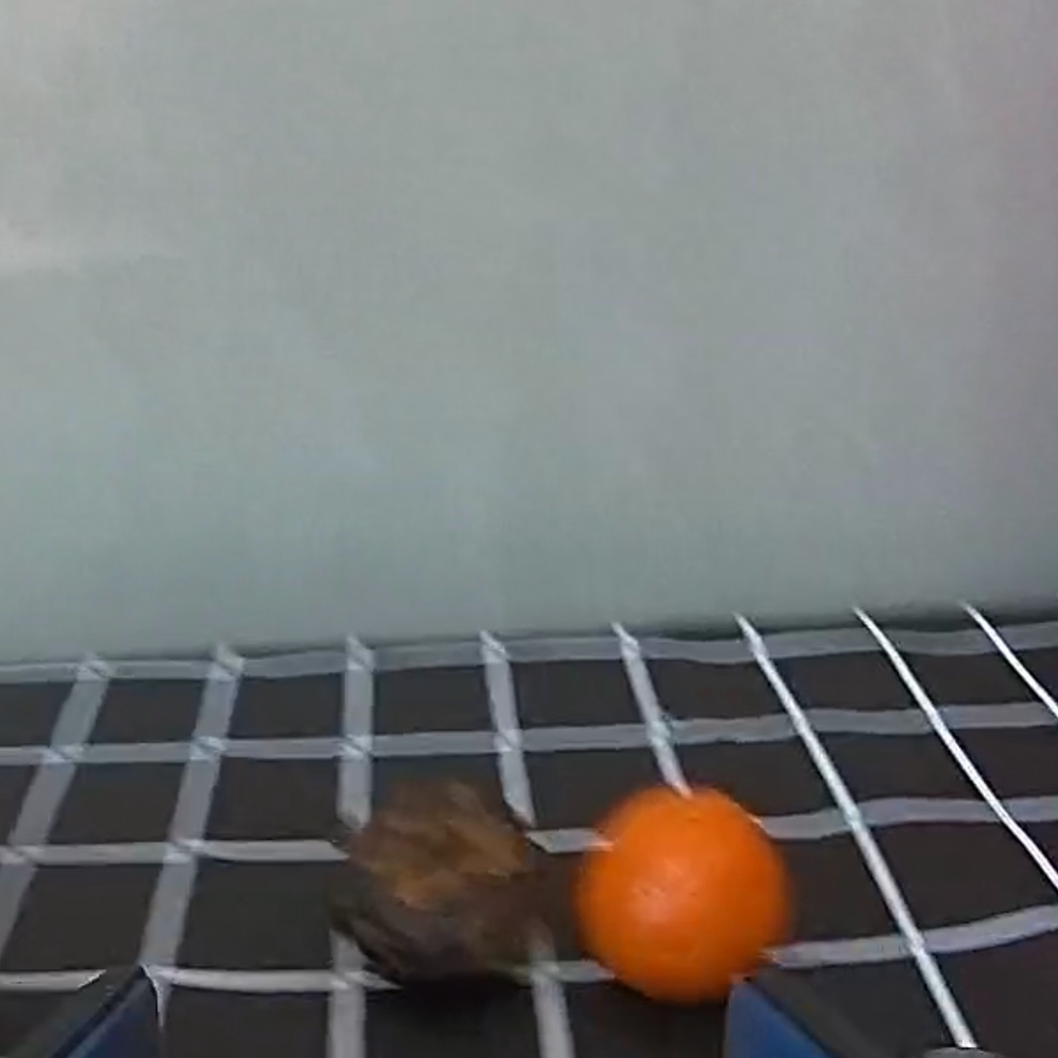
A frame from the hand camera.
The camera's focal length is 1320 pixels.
### Suppose the dark brown fruit near [439, 881] slid a tiny bit left within the picture. Would its on-screen distance from the orange fruit near [682, 894] grow?
yes

### From the camera's view, to catch the orange fruit near [682, 894] before it topples sideways into the dark brown fruit near [439, 881], put the support on its left or right side?
left

